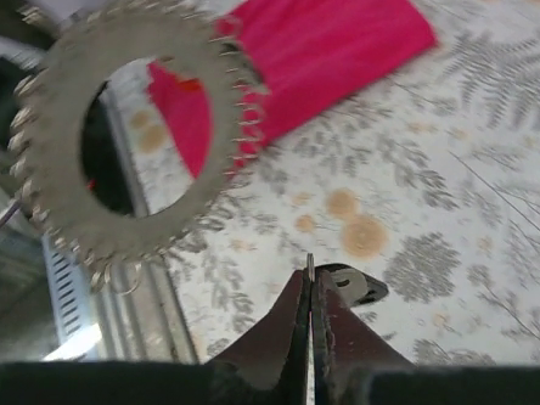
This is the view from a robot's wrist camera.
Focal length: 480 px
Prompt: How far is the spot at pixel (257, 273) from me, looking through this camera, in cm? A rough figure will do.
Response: 44 cm

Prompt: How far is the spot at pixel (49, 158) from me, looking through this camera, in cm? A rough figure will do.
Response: 22 cm

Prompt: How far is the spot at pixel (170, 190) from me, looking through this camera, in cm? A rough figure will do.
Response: 52 cm

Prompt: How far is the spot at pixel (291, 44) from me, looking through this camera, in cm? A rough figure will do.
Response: 53 cm

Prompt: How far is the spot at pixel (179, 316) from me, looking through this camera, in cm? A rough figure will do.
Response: 45 cm

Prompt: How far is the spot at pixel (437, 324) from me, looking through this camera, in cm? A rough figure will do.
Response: 35 cm

